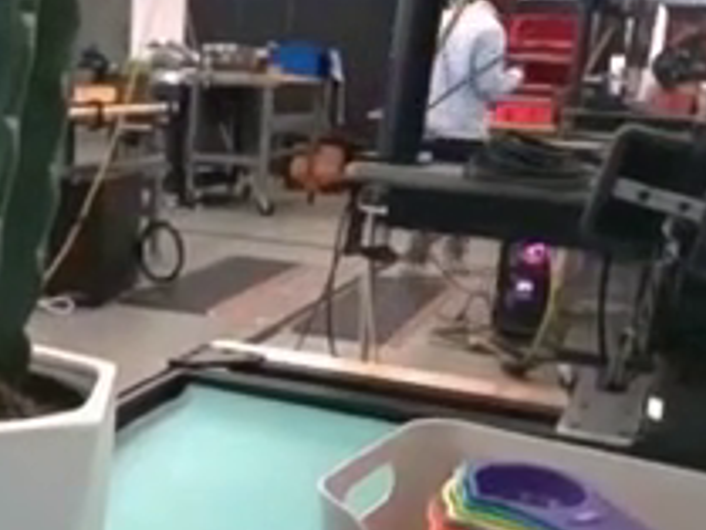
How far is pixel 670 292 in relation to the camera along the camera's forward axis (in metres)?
0.72

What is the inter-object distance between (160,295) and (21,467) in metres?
4.49

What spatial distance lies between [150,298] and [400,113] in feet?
11.79

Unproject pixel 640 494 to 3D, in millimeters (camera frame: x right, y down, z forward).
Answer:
(132, 108, 527)

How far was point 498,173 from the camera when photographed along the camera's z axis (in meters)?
1.21

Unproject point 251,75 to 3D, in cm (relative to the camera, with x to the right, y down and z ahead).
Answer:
(-51.7, -91.5, 549.9)

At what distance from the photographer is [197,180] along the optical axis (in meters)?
5.71

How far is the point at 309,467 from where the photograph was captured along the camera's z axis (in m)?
0.69

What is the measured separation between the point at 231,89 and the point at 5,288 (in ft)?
17.59

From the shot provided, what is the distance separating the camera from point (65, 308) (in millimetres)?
4398

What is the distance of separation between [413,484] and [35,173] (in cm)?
27.3

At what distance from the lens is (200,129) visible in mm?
5614

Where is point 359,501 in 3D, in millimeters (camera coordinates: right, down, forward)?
(3, 129, 594)

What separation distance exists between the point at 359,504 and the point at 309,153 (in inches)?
210.91

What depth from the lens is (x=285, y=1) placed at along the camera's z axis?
558.9 centimetres

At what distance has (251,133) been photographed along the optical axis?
5750 mm

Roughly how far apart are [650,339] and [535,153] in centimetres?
46.9

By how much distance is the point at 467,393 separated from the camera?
855 millimetres
